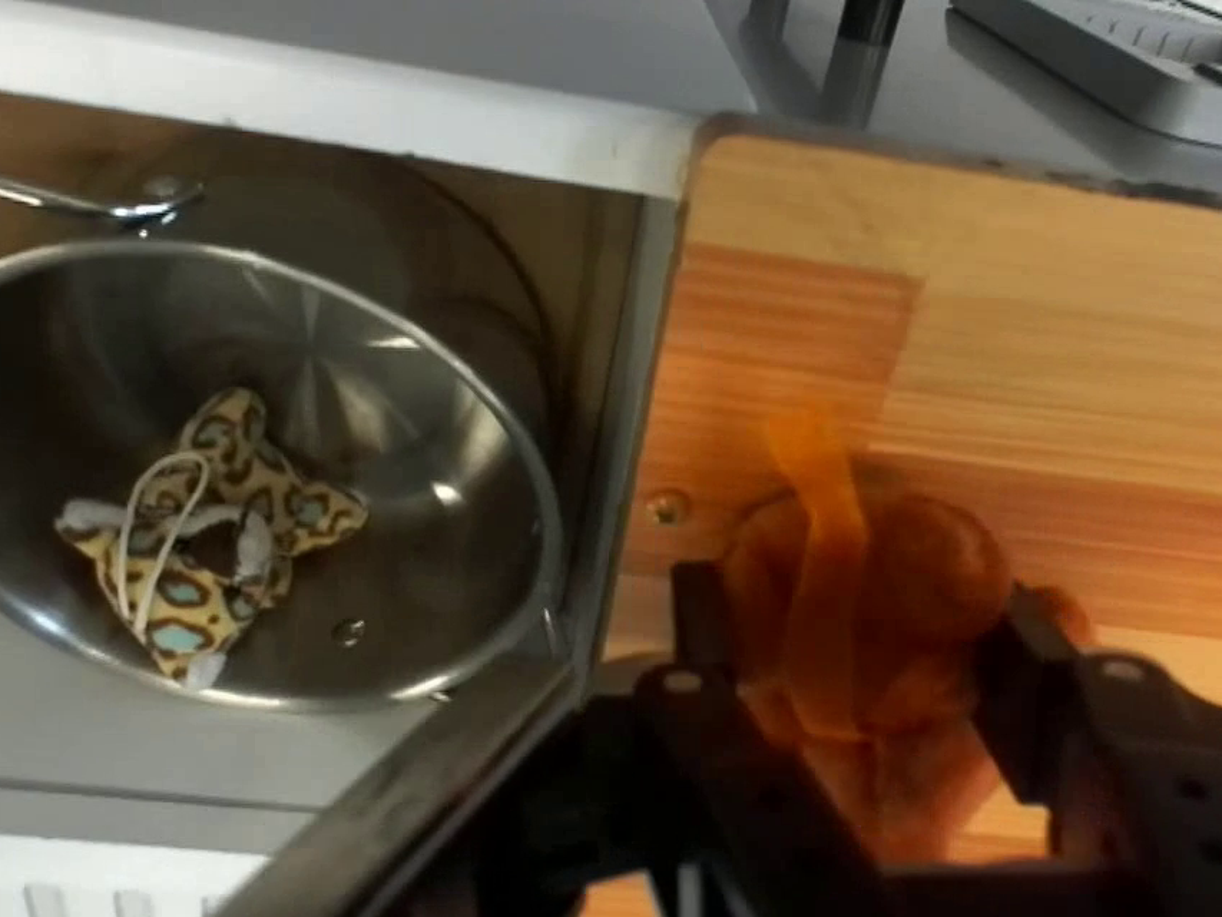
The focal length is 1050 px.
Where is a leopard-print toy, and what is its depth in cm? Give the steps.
Position in the image: (234, 532)
Opposite edges: (114, 616), (281, 449)
Apparent span = √((281 − 114)² + (616 − 449)²) = 236 px
Real span ≈ 5.1 cm
Distance = focal length × real span ÷ apparent span = 1050 × 5.1 ÷ 236 = 22.7 cm
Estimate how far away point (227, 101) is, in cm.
15.1
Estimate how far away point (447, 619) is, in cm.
23.2
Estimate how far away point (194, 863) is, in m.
0.215
